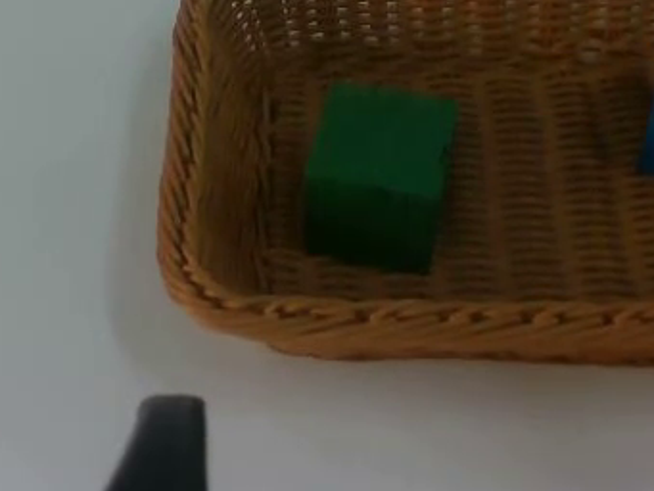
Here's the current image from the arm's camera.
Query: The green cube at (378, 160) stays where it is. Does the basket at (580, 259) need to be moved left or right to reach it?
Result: left
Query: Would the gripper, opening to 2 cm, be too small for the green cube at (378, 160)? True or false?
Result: true
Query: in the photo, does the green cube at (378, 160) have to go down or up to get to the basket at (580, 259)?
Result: down
